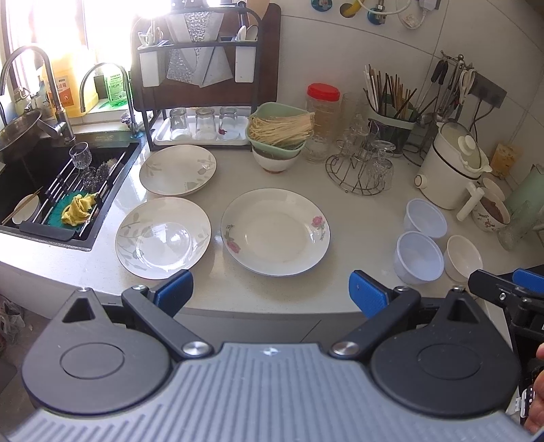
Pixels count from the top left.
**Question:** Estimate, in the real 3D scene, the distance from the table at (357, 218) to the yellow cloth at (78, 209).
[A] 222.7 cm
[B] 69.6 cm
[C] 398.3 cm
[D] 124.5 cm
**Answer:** B

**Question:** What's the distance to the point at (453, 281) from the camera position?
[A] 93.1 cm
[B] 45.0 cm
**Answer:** B

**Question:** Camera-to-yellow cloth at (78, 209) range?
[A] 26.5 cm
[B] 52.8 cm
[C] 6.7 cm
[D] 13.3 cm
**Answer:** B

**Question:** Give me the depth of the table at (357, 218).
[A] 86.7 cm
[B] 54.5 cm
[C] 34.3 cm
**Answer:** B

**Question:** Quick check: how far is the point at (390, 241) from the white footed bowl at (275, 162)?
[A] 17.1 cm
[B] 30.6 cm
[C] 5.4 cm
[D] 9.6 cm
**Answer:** B

